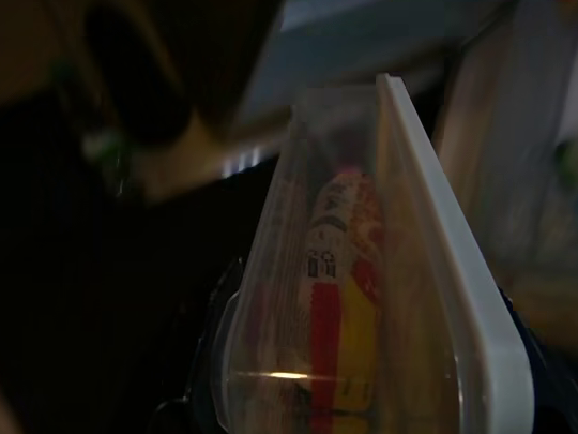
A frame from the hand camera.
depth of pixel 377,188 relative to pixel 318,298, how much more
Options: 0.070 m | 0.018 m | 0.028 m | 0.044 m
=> 0.044 m
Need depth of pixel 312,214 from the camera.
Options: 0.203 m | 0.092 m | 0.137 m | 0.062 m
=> 0.137 m
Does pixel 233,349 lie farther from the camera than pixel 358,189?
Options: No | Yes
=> No
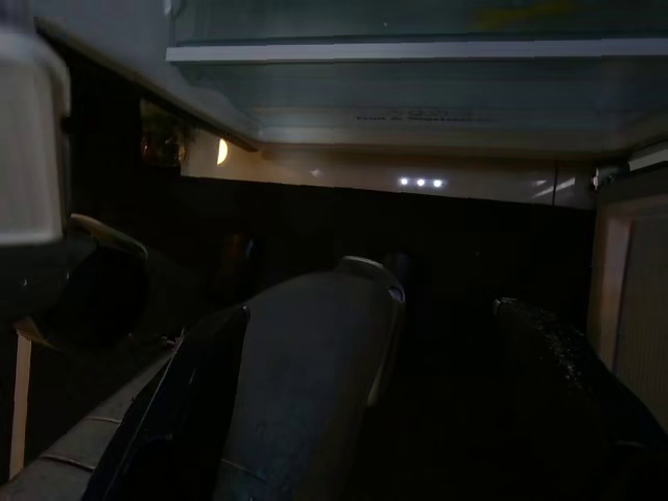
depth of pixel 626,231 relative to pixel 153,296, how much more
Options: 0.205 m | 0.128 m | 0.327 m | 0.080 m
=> 0.080 m
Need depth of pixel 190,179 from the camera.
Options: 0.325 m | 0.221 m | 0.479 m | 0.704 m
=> 0.704 m
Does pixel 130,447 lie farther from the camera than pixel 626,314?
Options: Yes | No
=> No
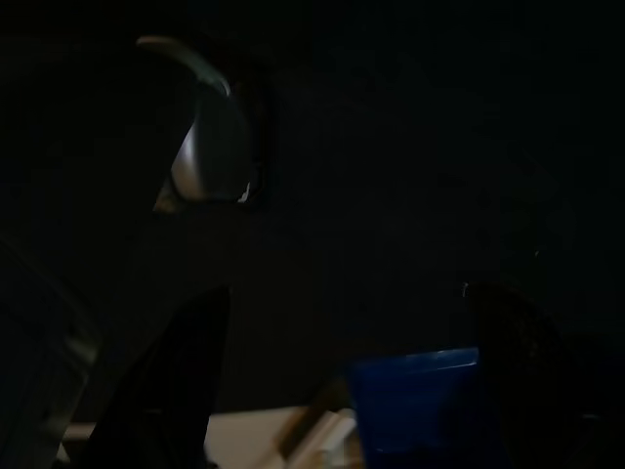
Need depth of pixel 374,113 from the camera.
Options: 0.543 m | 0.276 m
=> 0.543 m
